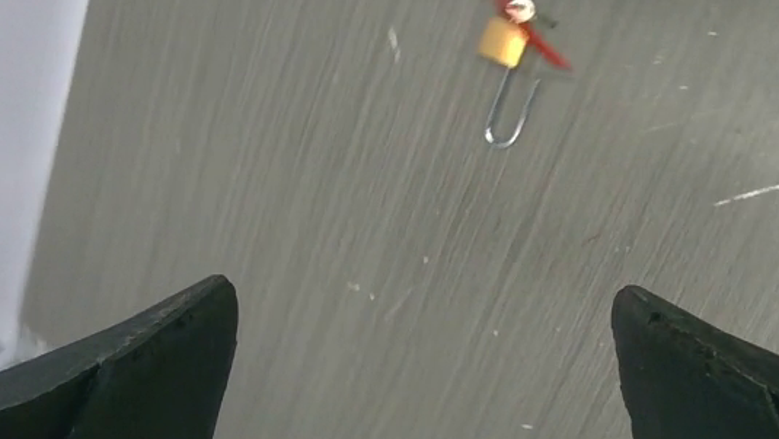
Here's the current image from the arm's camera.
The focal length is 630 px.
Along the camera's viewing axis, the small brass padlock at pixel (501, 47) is 415 mm out.
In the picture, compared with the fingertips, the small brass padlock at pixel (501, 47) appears higher.
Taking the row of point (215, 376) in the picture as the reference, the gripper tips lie above it.
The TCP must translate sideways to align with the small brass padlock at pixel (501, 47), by 49 mm right.
